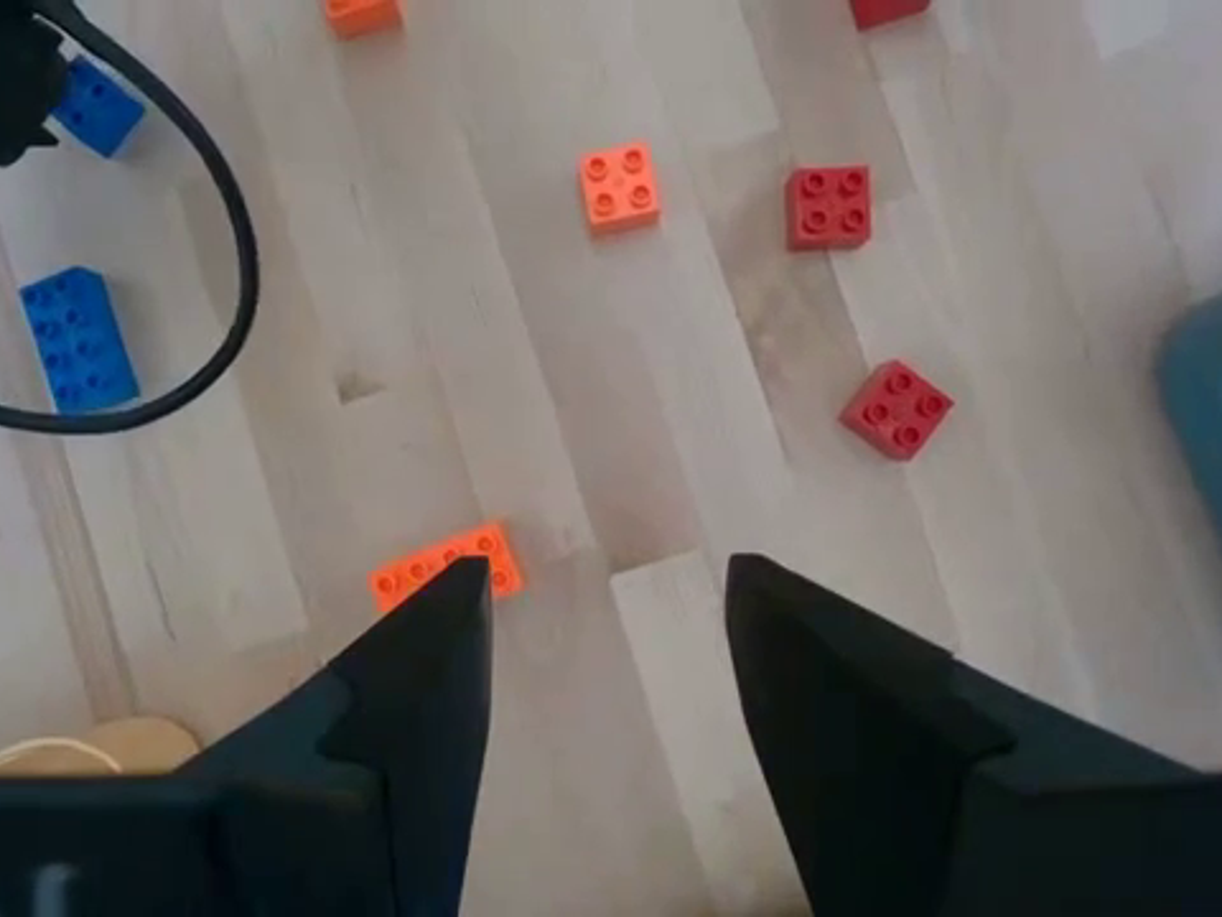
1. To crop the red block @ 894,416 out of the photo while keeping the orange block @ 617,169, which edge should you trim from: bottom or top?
Bottom
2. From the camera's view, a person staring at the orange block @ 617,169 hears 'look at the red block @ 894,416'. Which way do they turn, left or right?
Right
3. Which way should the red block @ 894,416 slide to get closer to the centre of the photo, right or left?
Left
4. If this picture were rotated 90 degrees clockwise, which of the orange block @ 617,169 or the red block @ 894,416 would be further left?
The red block
